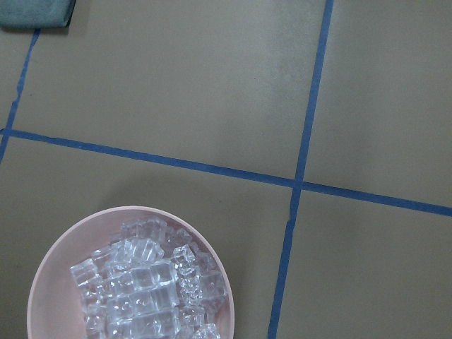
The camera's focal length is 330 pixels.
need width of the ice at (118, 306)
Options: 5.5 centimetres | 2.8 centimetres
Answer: 2.8 centimetres
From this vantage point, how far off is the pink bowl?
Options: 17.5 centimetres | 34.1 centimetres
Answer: 34.1 centimetres
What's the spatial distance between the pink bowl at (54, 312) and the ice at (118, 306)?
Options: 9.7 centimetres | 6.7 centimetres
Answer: 6.7 centimetres
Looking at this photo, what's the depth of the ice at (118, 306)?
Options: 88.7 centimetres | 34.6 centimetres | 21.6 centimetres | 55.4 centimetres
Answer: 34.6 centimetres
